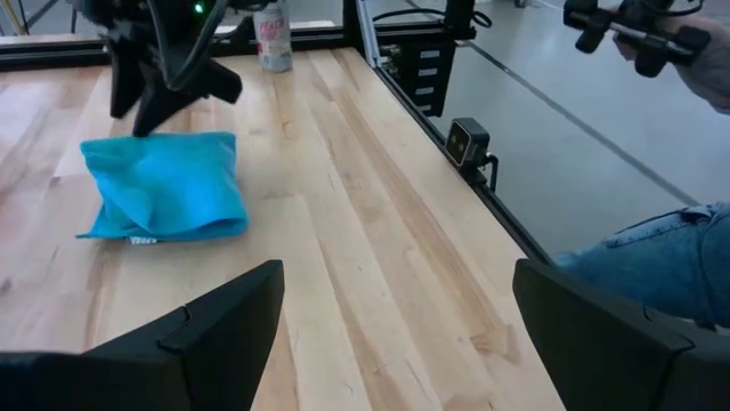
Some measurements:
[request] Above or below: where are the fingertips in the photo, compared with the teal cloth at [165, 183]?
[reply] below
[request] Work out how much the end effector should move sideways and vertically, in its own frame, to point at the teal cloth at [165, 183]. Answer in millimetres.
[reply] left by 196 mm and down by 37 mm
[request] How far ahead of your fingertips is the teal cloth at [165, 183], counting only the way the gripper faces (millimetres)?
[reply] approx. 227 mm
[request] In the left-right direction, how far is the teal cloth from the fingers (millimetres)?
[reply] left by 196 mm
